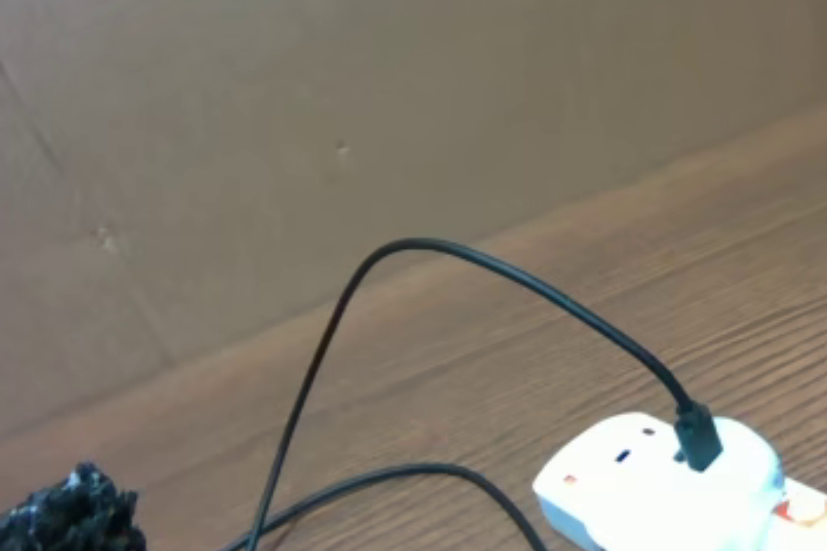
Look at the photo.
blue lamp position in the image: can't see any blue lamp
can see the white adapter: YES
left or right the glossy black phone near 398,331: not in this picture
